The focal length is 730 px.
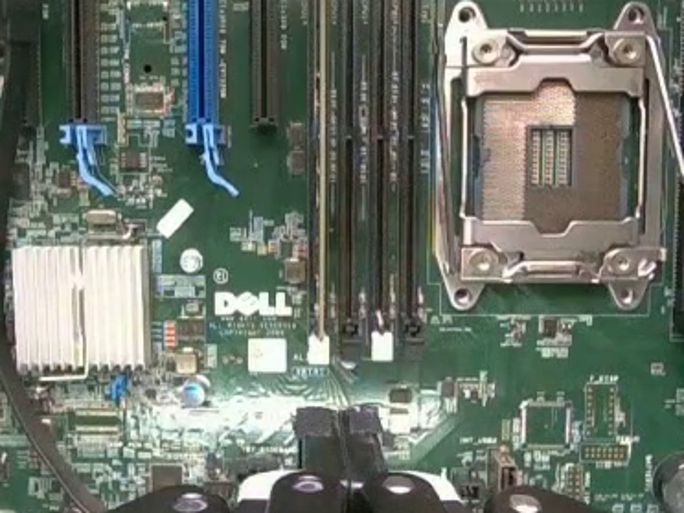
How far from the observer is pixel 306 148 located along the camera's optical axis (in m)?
0.246

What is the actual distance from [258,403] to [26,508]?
9.3 centimetres

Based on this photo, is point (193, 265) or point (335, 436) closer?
point (335, 436)

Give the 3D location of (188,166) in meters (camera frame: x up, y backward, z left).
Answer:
(0.031, -0.245, 0.053)

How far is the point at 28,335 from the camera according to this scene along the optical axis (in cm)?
24.2

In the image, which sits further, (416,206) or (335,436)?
(416,206)

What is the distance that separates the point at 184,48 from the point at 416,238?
0.102 m

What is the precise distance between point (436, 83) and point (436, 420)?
11.7cm

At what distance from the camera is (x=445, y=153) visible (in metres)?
0.240

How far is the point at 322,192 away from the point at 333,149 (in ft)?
0.048

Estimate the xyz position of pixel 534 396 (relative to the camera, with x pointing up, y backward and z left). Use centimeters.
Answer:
(-4.8, -26.1, -6.7)

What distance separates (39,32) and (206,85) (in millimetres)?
56

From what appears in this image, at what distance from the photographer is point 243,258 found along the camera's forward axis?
0.250 m

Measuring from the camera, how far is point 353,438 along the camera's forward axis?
14.2cm

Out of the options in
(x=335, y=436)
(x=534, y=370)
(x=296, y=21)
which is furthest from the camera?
(x=534, y=370)

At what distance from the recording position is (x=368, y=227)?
24.8 centimetres

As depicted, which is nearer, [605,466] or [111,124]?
[111,124]

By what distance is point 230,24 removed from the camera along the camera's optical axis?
0.785ft

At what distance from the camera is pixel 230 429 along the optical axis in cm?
25.8

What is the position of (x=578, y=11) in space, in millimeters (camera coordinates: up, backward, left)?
(82, -244, -79)

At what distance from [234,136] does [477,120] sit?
8.2 cm

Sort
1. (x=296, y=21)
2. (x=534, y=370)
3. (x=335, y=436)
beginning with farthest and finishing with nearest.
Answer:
(x=534, y=370) > (x=296, y=21) > (x=335, y=436)

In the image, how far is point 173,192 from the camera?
9.68 inches
